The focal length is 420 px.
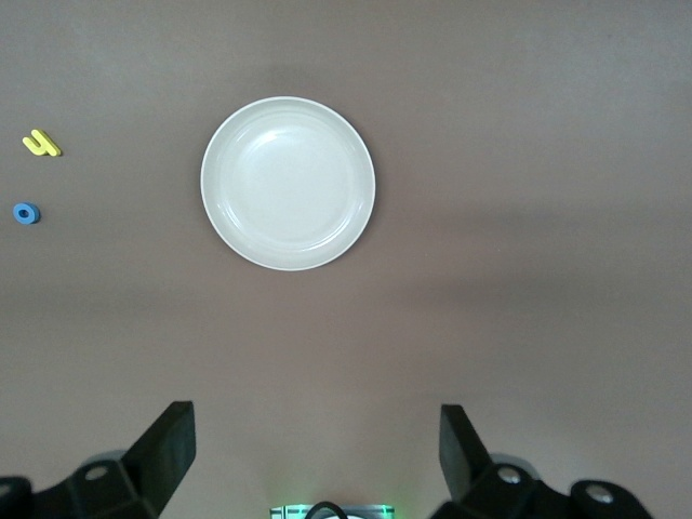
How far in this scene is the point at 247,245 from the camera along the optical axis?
508 millimetres

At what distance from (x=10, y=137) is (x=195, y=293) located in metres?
0.272

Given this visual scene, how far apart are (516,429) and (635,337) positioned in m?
0.214

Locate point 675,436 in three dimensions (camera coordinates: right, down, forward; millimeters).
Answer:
(501, 269, 637)

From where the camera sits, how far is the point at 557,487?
0.663 metres

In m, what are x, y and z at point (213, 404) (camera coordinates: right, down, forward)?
(-0.194, 0.207, 0.599)

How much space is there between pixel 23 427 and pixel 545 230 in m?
0.777

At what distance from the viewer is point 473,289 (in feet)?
1.809

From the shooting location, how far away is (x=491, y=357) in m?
0.584

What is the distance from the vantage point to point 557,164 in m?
0.503

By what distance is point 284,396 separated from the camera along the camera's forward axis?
59.6 centimetres

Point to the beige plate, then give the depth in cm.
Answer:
(289, 182), 49.6 cm

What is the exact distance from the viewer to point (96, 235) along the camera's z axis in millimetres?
516

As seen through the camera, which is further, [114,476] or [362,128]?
[362,128]

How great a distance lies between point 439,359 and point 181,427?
0.489 m

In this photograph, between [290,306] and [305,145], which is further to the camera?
[290,306]

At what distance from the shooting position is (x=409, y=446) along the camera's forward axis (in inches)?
24.80

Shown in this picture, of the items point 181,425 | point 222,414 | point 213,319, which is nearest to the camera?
point 181,425
